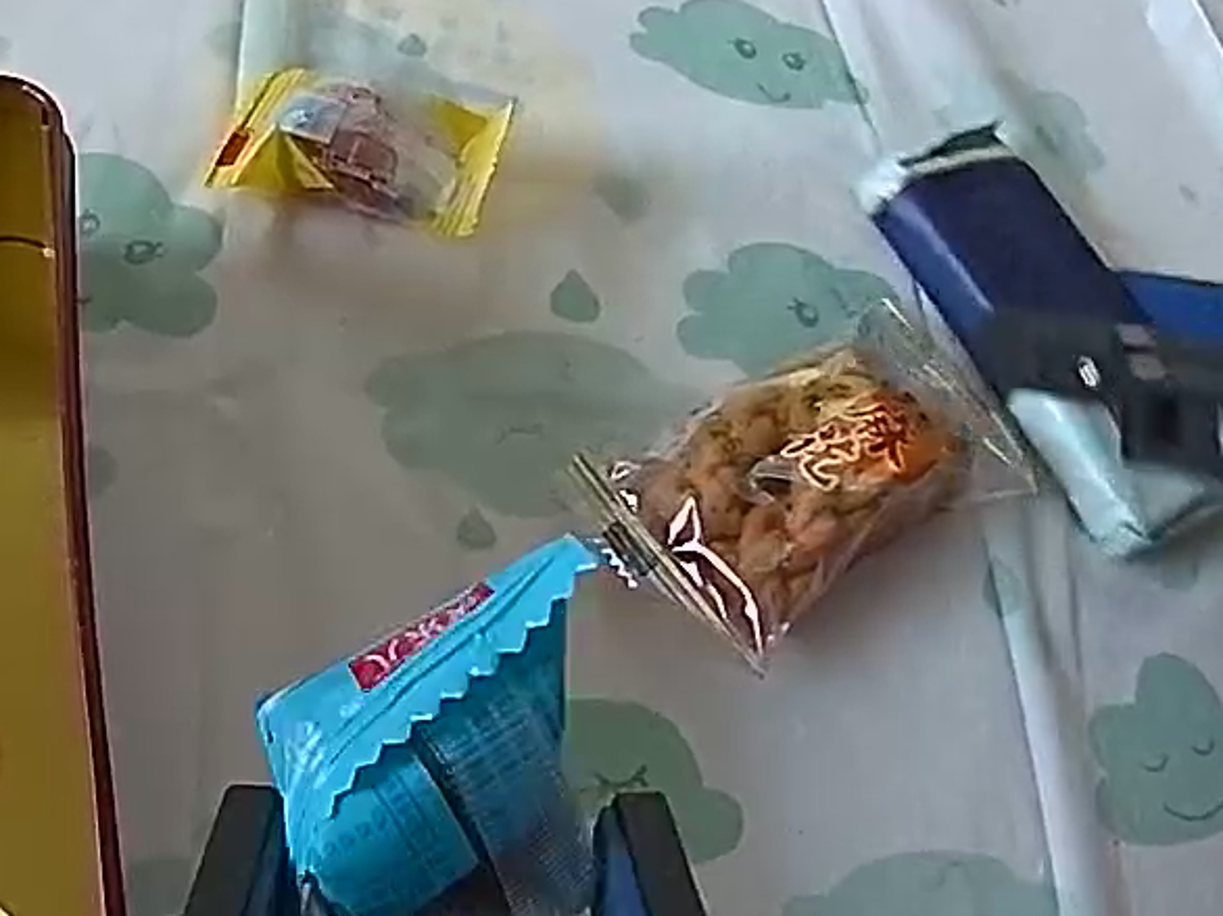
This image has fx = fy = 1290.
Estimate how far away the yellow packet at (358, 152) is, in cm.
28.0
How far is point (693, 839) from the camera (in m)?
0.222
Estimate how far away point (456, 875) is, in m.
0.113
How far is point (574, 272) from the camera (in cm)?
27.7
